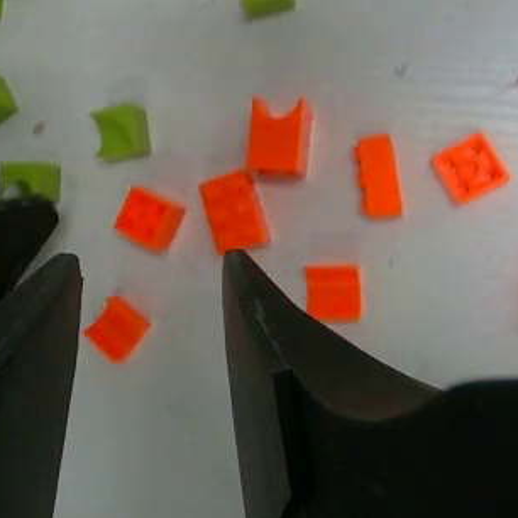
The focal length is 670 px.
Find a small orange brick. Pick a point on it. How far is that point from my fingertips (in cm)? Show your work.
Where the fingertips would meet: pixel (150, 265), depth ≈ 14.9 cm
Small orange brick: pixel (117, 329), depth ≈ 22.3 cm
Forward = object depth − fingertip depth = 22.3 − 14.9 = 7.4 cm
Right of the fingertips ≈ -1.4 cm
Down from the fingertips ≈ 3.1 cm
Distance = √(forward² + right² + down²) = √(7.4² + (-1.4)² + 3.1²) = 8.1 cm
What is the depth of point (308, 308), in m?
0.203
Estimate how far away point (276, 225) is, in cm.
21.3
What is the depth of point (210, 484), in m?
0.211
